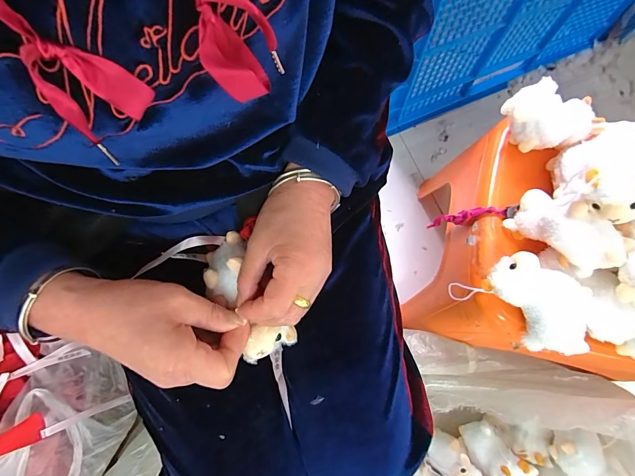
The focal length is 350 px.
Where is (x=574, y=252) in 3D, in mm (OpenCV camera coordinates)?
(284, 16, 385)

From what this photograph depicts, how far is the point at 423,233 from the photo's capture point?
2.613 feet

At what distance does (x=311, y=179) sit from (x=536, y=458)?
0.627 meters

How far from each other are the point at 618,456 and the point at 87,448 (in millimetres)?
767

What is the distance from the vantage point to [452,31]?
615 mm

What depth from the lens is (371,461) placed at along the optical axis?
0.918ft

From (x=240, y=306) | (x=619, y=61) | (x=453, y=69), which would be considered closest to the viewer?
(x=240, y=306)

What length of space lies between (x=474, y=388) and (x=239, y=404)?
1.401 ft

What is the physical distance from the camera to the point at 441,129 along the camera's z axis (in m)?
0.857

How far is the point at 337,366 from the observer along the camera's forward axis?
30.0 cm

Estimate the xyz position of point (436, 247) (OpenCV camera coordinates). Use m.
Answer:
(0.265, 0.022, 0.779)

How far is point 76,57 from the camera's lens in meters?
0.176

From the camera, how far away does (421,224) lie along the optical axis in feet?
2.636

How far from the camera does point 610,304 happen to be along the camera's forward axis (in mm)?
388

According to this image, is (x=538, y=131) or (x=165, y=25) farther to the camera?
(x=538, y=131)

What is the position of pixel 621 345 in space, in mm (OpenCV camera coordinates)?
(353, 125, 405)

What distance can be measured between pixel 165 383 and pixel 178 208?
13.7cm

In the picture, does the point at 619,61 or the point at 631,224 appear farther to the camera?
the point at 619,61

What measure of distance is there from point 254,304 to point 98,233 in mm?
158

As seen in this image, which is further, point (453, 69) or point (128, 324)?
point (453, 69)

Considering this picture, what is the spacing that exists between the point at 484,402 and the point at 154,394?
0.489 metres

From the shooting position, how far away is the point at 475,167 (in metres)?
0.524

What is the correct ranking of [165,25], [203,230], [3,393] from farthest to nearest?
[3,393], [203,230], [165,25]
